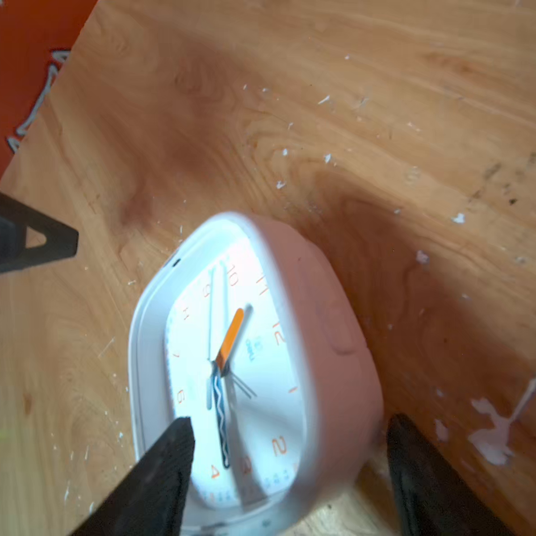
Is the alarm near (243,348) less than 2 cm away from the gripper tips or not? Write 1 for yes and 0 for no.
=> 0
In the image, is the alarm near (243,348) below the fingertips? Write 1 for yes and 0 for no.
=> 0
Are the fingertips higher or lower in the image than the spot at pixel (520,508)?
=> higher
